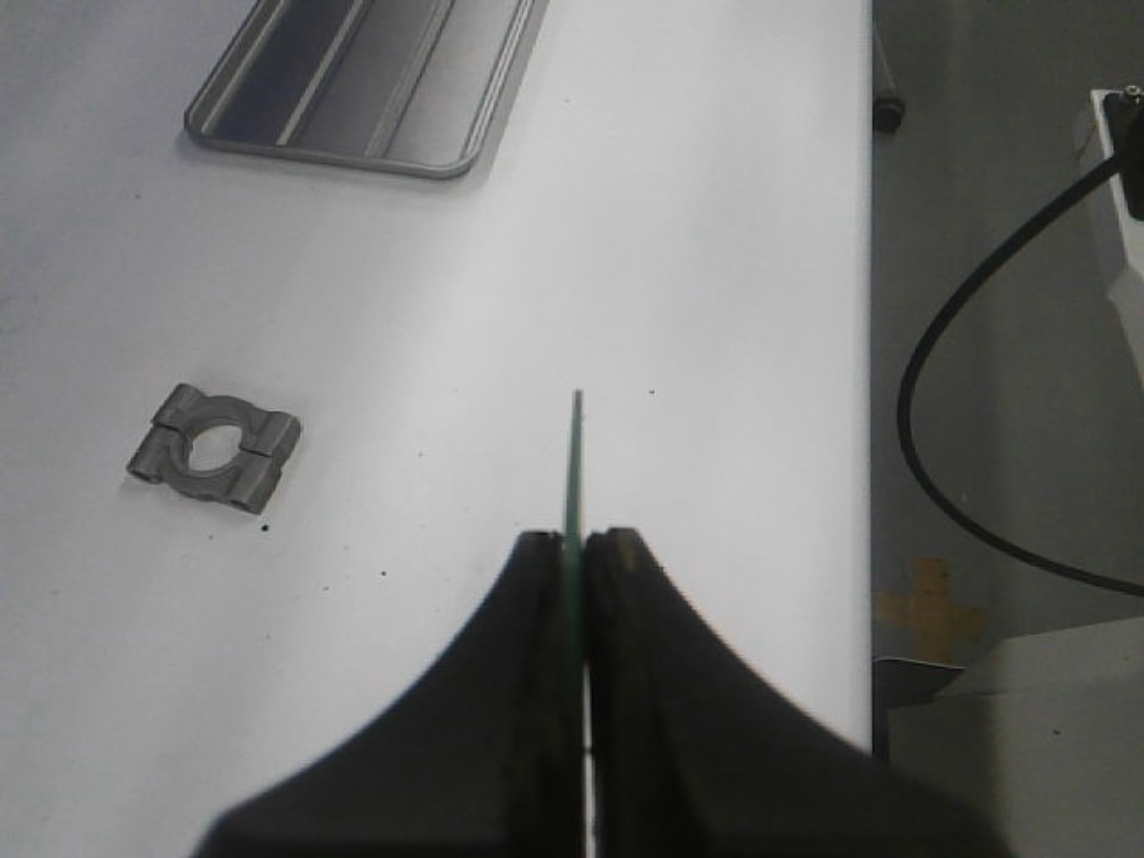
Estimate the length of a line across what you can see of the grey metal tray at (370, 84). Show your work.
Actual size: about 14.9 cm
Opposite edges: (202, 88), (504, 88)
Size in pixels = 504 - 202 = 302 px
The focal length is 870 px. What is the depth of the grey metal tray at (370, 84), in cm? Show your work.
Distance = focal length * actual size / size in pixels = 870 * 14.9 / 302 = 42.9 cm
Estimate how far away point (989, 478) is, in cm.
115.5
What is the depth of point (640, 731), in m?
0.080
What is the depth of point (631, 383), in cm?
35.0
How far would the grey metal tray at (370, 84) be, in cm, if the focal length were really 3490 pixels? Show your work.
Distance = focal length * actual size / size in pixels = 3490 * 14.9 / 302 = 172.2 cm
